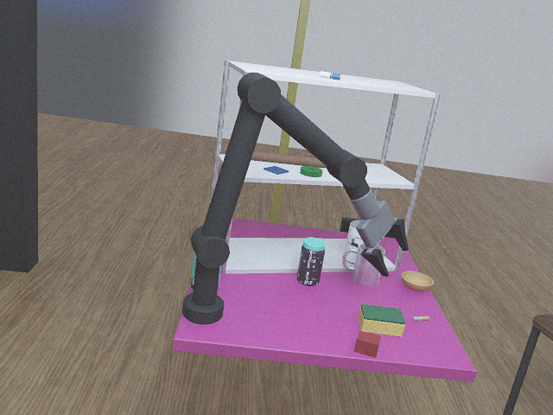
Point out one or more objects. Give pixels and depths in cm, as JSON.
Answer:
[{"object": "jar", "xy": [311, 261], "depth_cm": 136.2}, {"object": "bowl", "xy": [416, 281], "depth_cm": 148.8}, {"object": "gear", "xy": [311, 171], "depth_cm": 139.6}, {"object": "mug", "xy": [363, 267], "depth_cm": 143.1}]

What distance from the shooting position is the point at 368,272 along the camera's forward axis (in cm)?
142.9

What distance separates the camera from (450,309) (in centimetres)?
280.0

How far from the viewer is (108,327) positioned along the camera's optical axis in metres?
2.252

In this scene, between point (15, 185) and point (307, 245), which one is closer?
point (307, 245)

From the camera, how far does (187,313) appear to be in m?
1.159

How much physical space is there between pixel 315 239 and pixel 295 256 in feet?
0.510

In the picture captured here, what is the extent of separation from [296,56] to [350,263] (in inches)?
52.70

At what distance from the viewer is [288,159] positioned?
1.469 m

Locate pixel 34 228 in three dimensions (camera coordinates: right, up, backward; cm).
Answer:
(-112.4, -9.9, -257.9)

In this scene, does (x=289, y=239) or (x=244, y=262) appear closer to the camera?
(x=244, y=262)

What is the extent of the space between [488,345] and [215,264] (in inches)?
73.22

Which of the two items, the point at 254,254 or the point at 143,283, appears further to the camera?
the point at 143,283

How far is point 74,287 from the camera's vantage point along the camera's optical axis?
2.509 m

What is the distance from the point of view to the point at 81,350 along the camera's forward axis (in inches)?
82.14

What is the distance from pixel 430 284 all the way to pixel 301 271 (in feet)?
1.137

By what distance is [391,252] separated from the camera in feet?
5.497

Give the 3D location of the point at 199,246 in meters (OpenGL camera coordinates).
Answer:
(-0.155, -0.079, -1.101)
